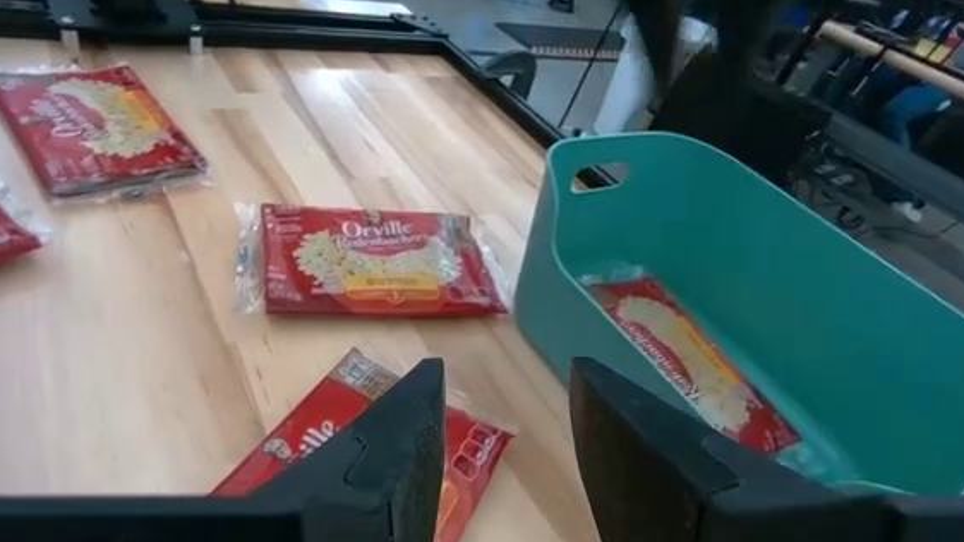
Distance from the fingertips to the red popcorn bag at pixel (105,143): 40.6 centimeters.
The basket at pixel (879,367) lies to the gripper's right.
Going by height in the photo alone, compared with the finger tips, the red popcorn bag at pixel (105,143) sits higher.
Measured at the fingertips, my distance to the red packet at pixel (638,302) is 33.7 centimeters.
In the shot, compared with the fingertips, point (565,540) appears lower.
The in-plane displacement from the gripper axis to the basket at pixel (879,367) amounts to 24.8 centimeters right and 11.4 centimeters down.
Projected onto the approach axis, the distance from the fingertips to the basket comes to 20.6 centimeters.
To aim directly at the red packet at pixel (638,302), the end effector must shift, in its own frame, down.
